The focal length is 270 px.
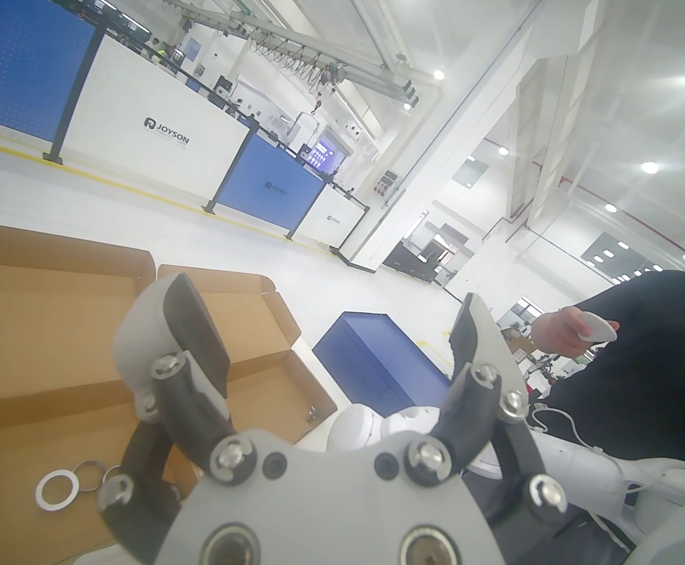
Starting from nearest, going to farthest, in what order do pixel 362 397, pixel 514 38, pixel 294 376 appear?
1. pixel 294 376
2. pixel 362 397
3. pixel 514 38

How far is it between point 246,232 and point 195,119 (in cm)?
126.9

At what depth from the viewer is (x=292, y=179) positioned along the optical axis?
11.517ft

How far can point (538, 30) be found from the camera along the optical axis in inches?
147.81

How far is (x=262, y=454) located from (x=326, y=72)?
6060mm

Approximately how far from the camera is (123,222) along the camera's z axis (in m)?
1.833

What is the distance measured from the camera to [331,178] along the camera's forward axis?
402.5cm

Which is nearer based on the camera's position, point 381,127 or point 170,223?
point 170,223

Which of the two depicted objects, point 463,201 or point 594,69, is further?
point 463,201

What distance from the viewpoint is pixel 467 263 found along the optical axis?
7.255 meters

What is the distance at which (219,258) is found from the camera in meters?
2.346

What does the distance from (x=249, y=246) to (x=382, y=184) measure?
2.843 metres

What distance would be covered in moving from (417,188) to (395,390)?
4.364 metres

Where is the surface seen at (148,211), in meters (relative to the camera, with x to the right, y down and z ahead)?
(-1.667, -0.608, 2.160)

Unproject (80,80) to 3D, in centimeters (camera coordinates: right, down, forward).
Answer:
(-195.3, -150.6, 170.5)

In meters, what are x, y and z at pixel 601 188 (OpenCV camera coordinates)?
(5.983, -2.181, 5.853)

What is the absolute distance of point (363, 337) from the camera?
3.247 ft

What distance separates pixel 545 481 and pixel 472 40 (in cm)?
616.7

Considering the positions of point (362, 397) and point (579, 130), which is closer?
point (362, 397)

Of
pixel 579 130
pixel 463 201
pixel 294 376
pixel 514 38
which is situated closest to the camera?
pixel 294 376

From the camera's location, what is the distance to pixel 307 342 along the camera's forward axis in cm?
216.8

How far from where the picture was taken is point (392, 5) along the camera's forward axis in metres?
4.013

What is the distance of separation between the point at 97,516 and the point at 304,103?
5.797 metres
